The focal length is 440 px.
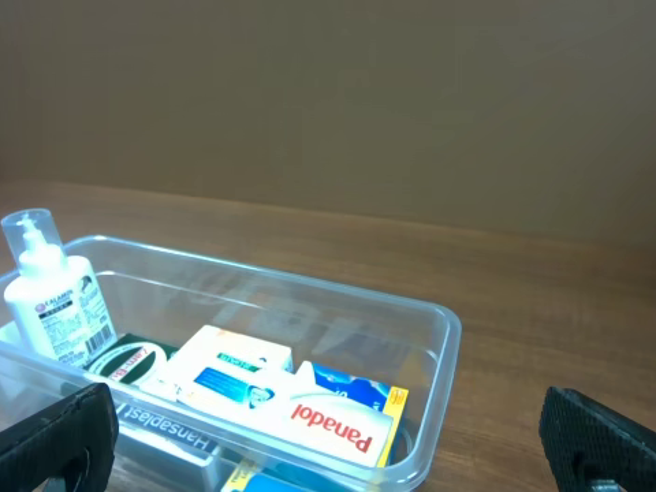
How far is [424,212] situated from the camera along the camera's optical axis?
24.42 inches

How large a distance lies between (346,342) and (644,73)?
1.424 feet

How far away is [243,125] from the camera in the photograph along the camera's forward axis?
2.121ft

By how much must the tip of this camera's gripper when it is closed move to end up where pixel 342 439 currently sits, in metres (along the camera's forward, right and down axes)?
(0.146, 0.005, 0.071)

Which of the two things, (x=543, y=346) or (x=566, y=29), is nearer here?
(x=543, y=346)

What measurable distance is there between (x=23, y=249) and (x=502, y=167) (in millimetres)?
507

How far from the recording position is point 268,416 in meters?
0.256

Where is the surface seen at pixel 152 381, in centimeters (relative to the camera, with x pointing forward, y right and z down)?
(30.6, -12.0, 9.3)

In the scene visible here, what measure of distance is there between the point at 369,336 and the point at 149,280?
191 millimetres

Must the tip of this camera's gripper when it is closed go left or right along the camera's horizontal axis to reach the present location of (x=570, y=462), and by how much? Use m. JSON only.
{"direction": "right", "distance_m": 0.045}

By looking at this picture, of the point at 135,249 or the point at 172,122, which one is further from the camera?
the point at 172,122

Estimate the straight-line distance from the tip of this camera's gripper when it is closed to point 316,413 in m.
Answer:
0.172

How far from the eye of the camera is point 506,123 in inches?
20.81

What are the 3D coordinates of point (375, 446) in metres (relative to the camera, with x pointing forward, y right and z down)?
(0.239, 0.026, 0.108)

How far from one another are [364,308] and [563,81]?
1.250 feet

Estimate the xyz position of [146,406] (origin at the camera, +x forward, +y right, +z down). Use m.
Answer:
(0.239, -0.097, 0.086)

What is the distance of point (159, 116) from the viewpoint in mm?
686

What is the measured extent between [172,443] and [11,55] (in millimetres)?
753

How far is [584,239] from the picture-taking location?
566 mm

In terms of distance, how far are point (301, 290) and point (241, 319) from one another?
0.070 m

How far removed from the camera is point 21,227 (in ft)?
0.983

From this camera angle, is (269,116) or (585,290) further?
(269,116)

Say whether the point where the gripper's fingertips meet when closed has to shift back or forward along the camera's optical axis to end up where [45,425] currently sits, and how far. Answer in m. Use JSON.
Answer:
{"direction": "back", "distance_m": 0.021}

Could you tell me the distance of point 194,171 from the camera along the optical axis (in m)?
0.714

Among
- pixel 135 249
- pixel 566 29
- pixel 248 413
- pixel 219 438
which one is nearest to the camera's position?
pixel 219 438

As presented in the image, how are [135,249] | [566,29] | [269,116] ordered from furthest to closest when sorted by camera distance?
1. [269,116]
2. [566,29]
3. [135,249]

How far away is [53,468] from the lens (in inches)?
2.96
